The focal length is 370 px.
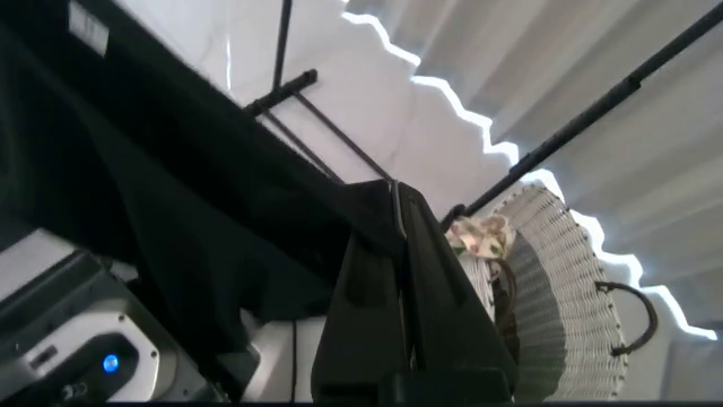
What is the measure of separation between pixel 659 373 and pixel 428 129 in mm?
1193

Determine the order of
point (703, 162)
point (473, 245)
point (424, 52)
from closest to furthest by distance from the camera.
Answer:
point (473, 245)
point (703, 162)
point (424, 52)

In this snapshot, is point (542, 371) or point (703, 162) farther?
point (703, 162)

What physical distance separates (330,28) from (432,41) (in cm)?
42.0

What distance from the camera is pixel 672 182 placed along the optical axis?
3.792 feet

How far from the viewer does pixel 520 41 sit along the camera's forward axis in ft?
3.988

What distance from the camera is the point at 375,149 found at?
1.312 metres

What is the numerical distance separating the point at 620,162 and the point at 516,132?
354 mm

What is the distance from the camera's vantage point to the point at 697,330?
1364 mm

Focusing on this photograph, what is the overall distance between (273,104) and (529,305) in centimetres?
99.1

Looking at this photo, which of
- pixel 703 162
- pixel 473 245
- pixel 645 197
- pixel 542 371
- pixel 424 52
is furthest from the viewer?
pixel 424 52

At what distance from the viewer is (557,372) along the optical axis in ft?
2.647

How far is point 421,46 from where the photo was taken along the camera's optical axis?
1484 mm

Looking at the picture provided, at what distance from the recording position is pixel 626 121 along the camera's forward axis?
1139mm

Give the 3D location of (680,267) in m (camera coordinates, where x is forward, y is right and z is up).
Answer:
(1.290, 1.149, -0.221)

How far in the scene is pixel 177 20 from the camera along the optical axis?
1.288 m

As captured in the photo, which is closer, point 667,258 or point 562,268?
point 562,268

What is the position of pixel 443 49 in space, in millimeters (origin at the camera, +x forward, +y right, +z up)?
(1417, 330, 604)

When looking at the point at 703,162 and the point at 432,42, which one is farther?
the point at 432,42

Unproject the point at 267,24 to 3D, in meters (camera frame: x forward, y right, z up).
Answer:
(1.410, -0.352, 0.698)

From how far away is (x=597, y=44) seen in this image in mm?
1073

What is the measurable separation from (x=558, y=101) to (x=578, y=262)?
0.664m

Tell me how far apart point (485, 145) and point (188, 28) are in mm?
1188
